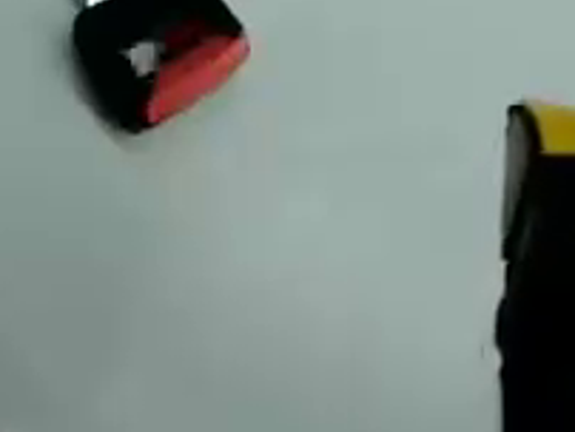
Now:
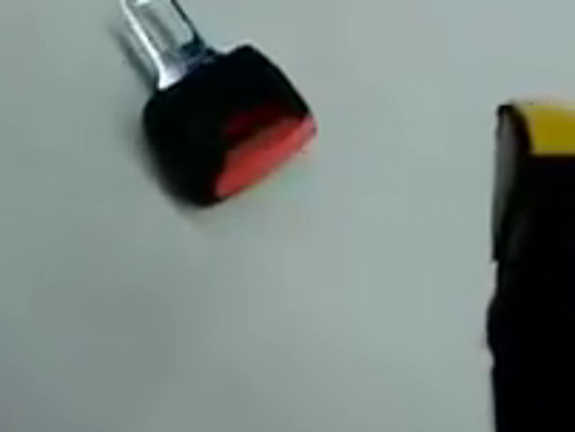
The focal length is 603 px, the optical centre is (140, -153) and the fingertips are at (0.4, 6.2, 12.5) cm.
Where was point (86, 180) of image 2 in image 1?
[15, 106]
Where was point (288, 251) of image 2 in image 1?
[225, 178]
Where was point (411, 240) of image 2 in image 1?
[353, 169]
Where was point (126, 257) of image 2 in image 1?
[58, 188]
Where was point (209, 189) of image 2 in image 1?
[141, 112]
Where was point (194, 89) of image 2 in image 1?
[124, 6]
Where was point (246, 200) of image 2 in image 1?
[179, 123]
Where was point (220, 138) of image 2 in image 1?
[151, 59]
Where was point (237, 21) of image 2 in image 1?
out of view
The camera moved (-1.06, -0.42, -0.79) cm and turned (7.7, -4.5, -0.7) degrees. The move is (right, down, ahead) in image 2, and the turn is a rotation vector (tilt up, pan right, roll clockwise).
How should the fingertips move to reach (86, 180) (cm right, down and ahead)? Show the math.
Match in image 1: (15, 106)
Lens distortion: too large to triangulate
Estimated depth ≈ 18.6 cm
Right of the camera ≈ -1.9 cm
Down from the camera ≈ 11.6 cm
From the fingertips = (right, down, depth) − fingertips = (-1.9, 11.6, 18.6) − (0.4, 6.2, 12.5) = (-2.3, 5.4, 6.1) cm
Between the fingers? no
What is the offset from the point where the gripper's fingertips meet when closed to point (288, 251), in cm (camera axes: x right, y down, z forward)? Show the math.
Match in image 1: (225, 178)
Lens distortion: too large to triangulate
Estimated depth ≈ 17.6 cm
Right of the camera ≈ 5.3 cm
Down from the camera ≈ 14.5 cm
From the fingertips = (right, down, depth) − fingertips = (5.3, 14.5, 17.6) − (0.4, 6.2, 12.5) = (4.9, 8.3, 5.1) cm
Between the fingers? no
